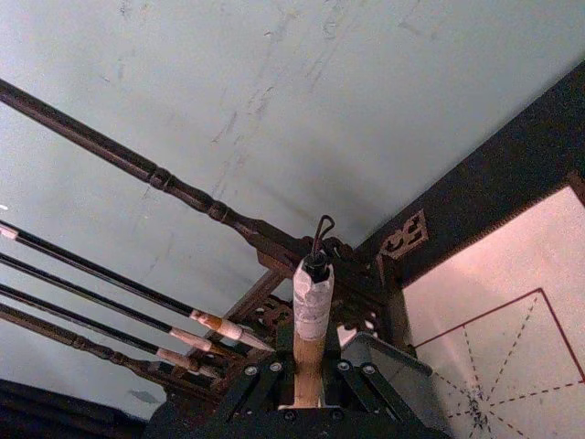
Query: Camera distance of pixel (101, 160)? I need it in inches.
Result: About 14.2 in from the camera.
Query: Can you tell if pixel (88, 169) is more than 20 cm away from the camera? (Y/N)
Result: Y
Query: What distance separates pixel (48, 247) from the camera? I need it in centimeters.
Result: Looks like 25.6 cm.
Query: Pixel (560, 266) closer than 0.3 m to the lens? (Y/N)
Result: Y
